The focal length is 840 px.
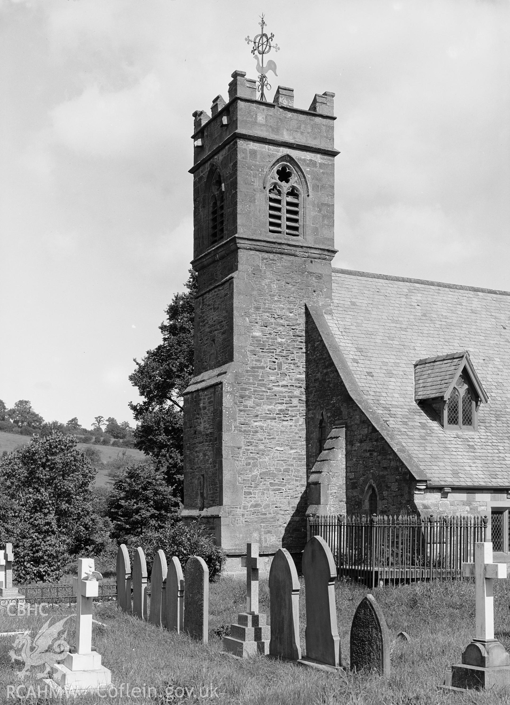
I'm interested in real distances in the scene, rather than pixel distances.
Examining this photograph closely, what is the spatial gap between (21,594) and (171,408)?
1980 cm

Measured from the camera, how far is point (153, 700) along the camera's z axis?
970cm

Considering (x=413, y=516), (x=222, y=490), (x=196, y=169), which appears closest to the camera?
(x=413, y=516)

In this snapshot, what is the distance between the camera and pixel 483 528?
21797 millimetres

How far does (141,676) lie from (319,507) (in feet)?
47.1

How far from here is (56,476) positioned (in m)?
33.8

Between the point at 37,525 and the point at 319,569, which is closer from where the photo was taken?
the point at 319,569

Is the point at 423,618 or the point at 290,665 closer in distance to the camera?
the point at 290,665

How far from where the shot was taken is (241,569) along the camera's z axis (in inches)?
990

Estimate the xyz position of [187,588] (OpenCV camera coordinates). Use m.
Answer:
(-1.23, 4.31, 15.37)

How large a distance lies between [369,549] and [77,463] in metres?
16.9

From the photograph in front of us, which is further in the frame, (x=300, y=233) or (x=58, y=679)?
(x=300, y=233)

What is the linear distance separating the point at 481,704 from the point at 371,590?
1025 cm

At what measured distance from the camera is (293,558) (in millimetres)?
27406

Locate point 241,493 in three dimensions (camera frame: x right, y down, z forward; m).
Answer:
(-0.44, 4.38, 26.25)

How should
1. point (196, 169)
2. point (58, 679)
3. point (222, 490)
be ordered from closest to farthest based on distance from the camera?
point (58, 679), point (222, 490), point (196, 169)

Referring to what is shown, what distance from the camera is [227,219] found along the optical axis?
2839 cm

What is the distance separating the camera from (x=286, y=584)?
41.6 feet

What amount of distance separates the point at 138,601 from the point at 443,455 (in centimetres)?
1024

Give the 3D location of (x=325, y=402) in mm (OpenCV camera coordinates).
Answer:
(2224, 1573, 26641)

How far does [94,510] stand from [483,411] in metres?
17.0

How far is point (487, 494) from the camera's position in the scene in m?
23.7

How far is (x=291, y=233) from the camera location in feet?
93.5
